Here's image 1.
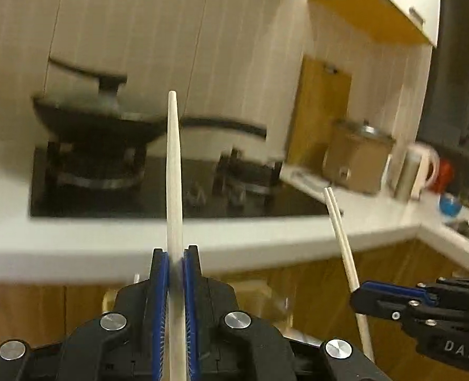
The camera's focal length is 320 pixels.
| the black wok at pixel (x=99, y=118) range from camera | 0.516 m |
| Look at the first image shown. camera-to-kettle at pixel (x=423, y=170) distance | 1.201 m |
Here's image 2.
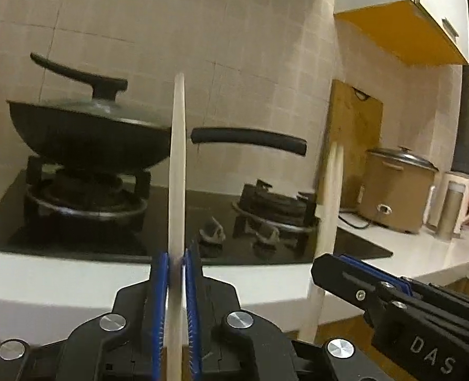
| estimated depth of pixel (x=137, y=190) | 0.581 m |
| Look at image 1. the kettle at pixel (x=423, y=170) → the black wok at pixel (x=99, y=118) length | 1.248 m |
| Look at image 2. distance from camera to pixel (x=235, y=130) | 0.473 m |
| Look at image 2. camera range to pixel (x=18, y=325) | 0.218 m |
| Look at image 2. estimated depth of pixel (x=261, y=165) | 1.031 m |
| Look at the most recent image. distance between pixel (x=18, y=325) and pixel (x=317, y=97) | 1.084 m |
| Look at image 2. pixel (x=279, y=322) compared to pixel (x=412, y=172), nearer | pixel (x=279, y=322) |
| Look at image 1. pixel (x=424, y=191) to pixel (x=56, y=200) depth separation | 0.948 m |
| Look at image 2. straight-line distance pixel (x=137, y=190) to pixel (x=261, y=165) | 0.529 m |
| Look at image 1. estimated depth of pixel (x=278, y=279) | 0.657 m |
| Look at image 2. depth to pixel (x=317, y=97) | 1.081 m |
